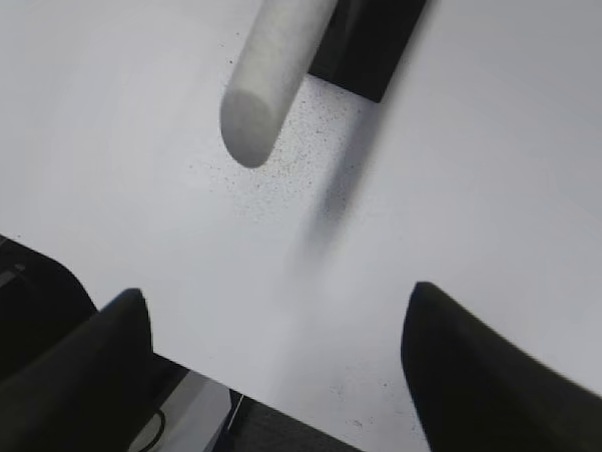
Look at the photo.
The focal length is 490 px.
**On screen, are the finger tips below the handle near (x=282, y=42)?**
yes

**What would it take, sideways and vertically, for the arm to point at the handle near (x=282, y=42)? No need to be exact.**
2 mm right; 62 mm up

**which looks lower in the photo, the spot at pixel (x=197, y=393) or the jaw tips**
the spot at pixel (x=197, y=393)

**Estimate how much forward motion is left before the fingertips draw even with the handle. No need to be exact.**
~48 mm

